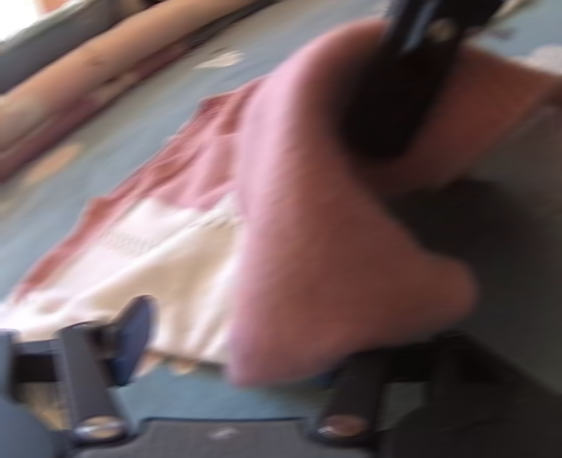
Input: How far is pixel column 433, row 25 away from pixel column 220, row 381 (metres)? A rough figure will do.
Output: about 0.22 meters
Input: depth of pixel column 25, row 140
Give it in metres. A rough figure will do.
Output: about 0.80 meters
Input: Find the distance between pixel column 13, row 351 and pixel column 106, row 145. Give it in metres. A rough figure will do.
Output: about 0.65 meters
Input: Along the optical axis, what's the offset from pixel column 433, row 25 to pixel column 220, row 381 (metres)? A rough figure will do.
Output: about 0.16 meters
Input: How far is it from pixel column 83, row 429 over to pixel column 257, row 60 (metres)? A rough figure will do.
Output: about 0.71 meters
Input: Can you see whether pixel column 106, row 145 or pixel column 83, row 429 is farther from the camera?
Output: pixel column 106, row 145
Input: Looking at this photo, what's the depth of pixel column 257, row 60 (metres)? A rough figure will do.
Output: about 0.68 meters
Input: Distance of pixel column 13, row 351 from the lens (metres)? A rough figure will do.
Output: about 0.08 meters
